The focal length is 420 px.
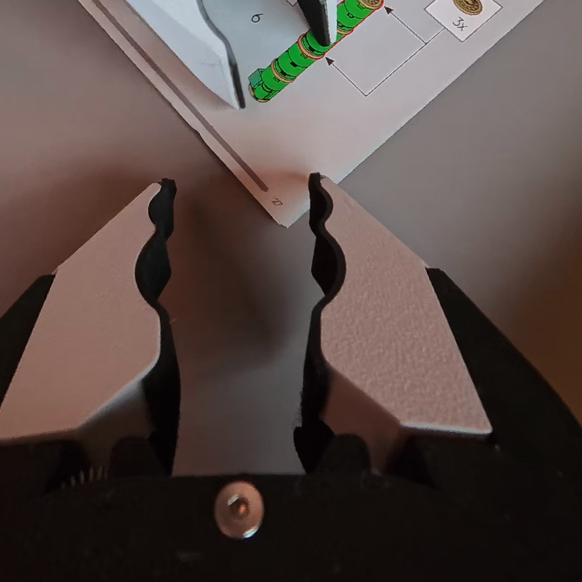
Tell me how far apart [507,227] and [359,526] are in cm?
13.3

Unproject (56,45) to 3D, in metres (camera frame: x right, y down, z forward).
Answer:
(-0.103, -0.108, 0.156)

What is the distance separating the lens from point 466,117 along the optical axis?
15.6 centimetres

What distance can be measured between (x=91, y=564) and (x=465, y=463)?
0.049m

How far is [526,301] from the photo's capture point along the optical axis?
0.516ft

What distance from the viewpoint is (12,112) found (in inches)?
6.21

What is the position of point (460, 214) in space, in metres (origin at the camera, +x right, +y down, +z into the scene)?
(0.060, -0.030, 0.157)

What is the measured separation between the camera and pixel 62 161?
0.158 metres

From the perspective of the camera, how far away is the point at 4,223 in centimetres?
15.9

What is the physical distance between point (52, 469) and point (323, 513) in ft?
0.121

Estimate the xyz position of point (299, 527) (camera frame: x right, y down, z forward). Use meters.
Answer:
(0.000, 0.026, 0.055)

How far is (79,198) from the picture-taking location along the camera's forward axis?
0.158 meters

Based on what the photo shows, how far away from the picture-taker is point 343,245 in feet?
0.333

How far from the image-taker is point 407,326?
0.085 meters

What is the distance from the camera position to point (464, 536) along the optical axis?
5.6 centimetres
